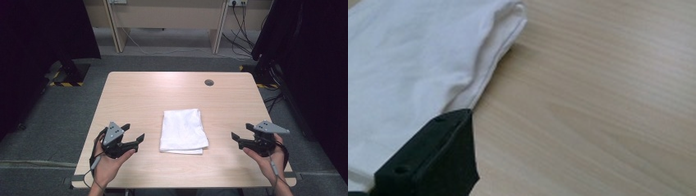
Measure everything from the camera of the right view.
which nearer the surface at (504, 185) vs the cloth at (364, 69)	the surface at (504, 185)
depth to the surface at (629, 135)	22.3 centimeters
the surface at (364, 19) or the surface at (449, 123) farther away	the surface at (364, 19)
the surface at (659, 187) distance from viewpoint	19.4 centimeters
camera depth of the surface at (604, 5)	34.0 centimeters
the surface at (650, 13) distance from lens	32.5 centimeters
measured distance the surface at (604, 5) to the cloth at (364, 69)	23.0 centimeters
